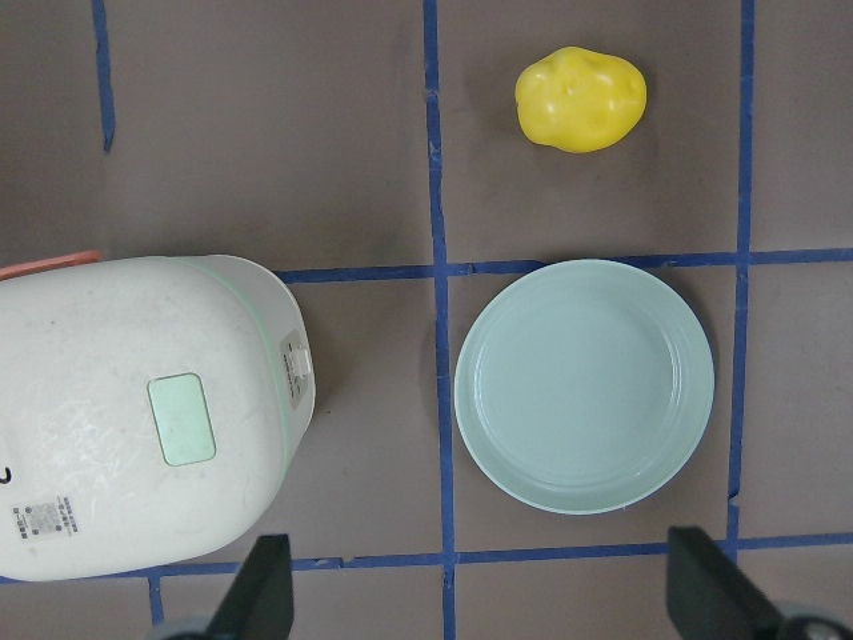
Gripper needs to face the pale green button. What's the shift across and up/down?
Jog 137mm to the left and 2mm up.
Distance from the jaw tips to the pale green button along the approach axis?
Approx. 147mm.
